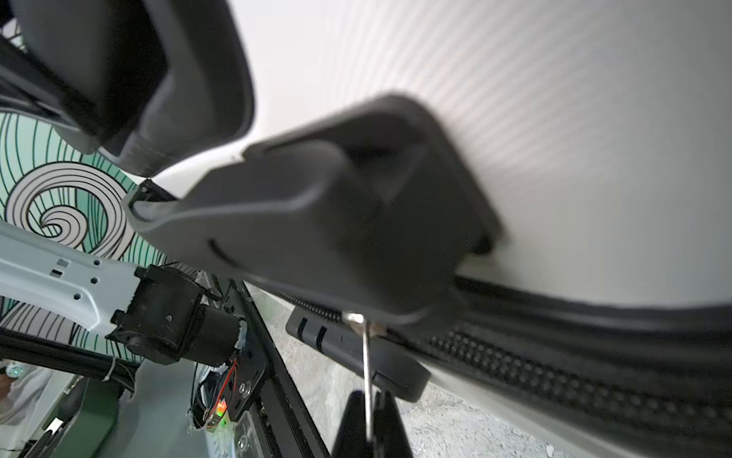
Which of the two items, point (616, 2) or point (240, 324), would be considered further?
point (240, 324)

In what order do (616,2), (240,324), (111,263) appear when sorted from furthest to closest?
(240,324)
(111,263)
(616,2)

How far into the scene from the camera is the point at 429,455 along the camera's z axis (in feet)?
0.813

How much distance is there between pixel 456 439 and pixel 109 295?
364 mm

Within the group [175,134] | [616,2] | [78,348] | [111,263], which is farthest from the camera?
[78,348]

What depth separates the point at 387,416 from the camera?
3.28 inches

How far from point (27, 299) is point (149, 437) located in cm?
30.7

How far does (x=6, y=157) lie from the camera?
1.779 feet

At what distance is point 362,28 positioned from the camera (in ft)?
0.130

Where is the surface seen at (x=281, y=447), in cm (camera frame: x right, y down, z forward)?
(-8.2, 19.6, 34.8)

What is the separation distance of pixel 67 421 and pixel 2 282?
1.777 ft

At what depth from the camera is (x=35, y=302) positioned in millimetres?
341

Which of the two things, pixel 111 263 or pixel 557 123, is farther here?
pixel 111 263

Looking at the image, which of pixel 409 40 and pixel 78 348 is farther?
pixel 78 348

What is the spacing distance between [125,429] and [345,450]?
0.726 meters

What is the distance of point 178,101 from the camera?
0.061 m

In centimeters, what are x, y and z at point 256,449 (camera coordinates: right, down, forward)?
(-11.2, 20.8, 36.6)

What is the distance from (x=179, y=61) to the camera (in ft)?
0.180

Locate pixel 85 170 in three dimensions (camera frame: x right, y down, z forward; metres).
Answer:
(-0.492, -0.098, 0.604)

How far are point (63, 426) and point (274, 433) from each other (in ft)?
1.972

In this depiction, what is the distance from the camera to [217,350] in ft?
1.483

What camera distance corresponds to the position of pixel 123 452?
574 millimetres
